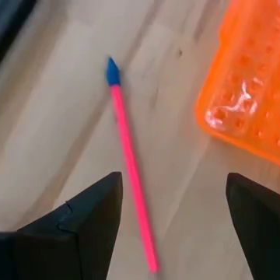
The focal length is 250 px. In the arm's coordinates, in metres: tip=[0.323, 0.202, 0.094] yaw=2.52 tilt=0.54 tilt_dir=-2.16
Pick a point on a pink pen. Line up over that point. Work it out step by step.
Pink pen: at (132, 172)
Going straight down, the gripper lands at: (171, 188)
Gap right in the image ≈ -0.031 m
Gap up in the image ≈ 0.012 m
Image right, in the arm's axes = (cos(yaw), sin(yaw)) = (cos(2.52), sin(2.52)) = (-0.813, 0.582)
Image up, in the arm's axes = (-sin(yaw), cos(yaw)) = (-0.582, -0.813)
Move = gap right × image right + gap up × image up = -0.031 × (-0.813, 0.582) + 0.012 × (-0.582, -0.813) = (0.018, -0.028) m
New position = tip + move = (0.323, 0.202) + (0.018, -0.028) = (0.341, 0.174) m
Distance to move = √(0.018² + (-0.028)²) = 0.033 m
Already lined up (within 0.02 m)? 0.033 ≥ 0.02, so no
